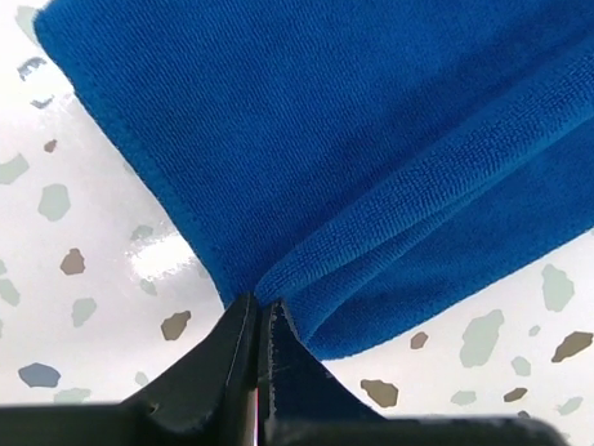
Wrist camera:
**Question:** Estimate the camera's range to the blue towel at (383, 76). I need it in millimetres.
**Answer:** 166 mm

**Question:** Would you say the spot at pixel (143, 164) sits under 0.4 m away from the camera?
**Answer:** yes

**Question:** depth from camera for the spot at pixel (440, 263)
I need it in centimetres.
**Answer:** 18.4 cm

